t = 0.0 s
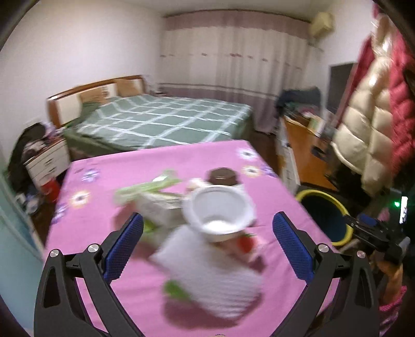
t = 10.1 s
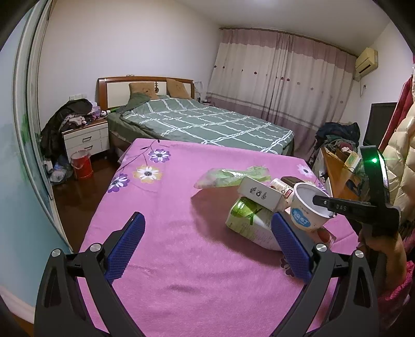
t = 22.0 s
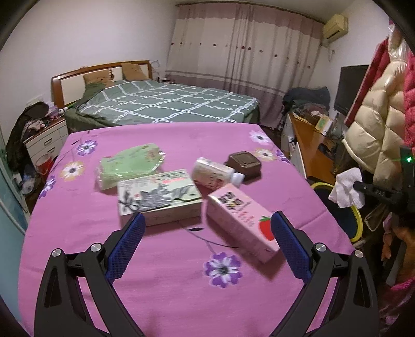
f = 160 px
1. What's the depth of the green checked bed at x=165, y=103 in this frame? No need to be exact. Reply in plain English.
Its depth is about 1362mm.
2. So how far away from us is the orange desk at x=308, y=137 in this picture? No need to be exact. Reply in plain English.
1169mm.
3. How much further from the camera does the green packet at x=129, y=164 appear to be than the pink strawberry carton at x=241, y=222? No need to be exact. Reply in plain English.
Estimated 105mm.
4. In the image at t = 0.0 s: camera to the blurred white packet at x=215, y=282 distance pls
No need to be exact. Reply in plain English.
Around 159mm.
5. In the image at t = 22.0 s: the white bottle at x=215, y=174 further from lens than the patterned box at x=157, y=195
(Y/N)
Y.
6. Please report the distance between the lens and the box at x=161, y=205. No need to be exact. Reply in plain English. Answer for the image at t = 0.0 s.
Its depth is about 217mm.
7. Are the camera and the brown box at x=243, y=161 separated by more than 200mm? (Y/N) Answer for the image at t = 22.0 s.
Y.
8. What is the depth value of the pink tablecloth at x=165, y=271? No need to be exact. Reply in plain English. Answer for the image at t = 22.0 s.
Looks like 162mm.
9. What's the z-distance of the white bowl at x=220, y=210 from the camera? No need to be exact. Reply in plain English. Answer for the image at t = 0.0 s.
About 258mm from the camera.
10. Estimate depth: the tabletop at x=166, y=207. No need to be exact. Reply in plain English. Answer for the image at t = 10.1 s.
Depth: 289mm.
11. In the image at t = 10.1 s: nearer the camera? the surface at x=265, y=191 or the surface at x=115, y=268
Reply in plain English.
The surface at x=115, y=268, it seems.
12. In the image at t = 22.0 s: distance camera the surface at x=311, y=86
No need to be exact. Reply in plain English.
Approximately 2195mm.
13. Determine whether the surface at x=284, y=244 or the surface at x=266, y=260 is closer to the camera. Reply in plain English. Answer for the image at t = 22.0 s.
Closer: the surface at x=284, y=244
